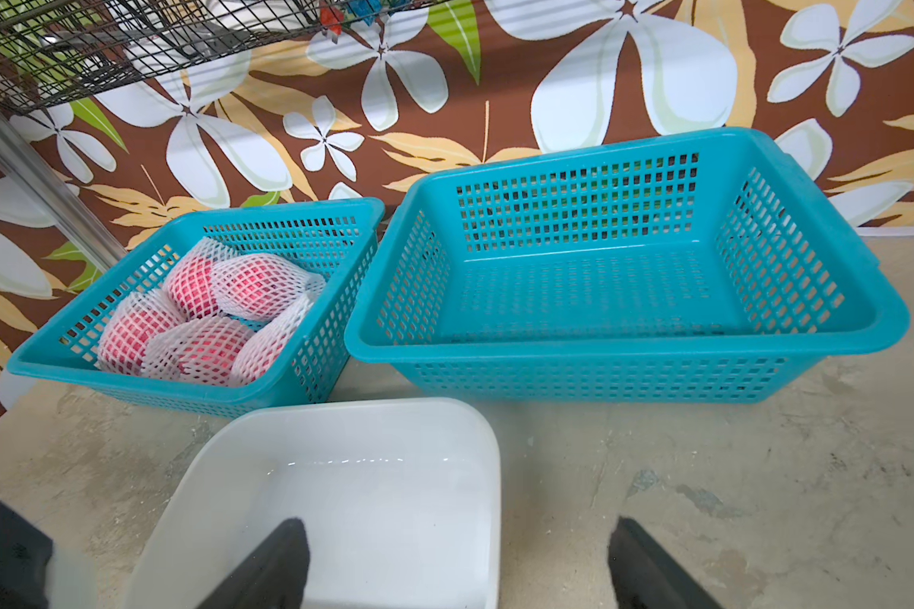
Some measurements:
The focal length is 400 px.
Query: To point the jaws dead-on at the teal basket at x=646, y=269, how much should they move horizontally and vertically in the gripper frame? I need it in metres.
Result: right: 0.199, down: 0.063
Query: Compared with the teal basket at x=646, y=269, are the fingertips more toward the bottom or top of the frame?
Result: bottom
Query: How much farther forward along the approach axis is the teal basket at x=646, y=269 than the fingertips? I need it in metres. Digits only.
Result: 0.341
